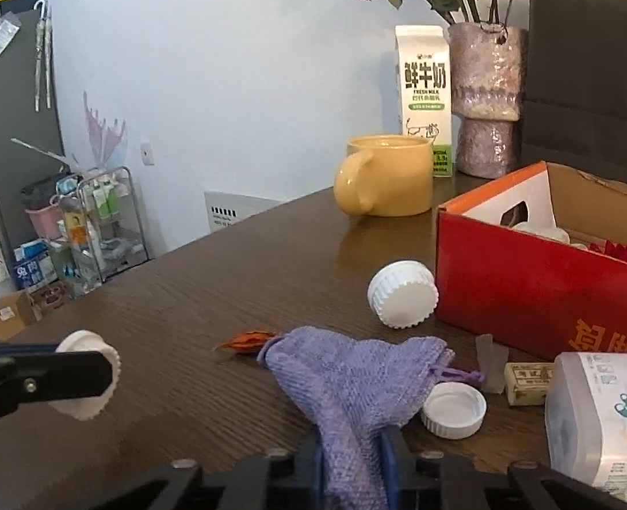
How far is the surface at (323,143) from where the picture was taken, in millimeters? 955
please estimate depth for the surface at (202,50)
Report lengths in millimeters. 1137
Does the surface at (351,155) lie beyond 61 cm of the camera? No.
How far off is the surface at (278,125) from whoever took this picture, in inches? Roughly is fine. 41
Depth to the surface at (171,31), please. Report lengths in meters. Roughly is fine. 1.21
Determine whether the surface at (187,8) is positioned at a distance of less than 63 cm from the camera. No.
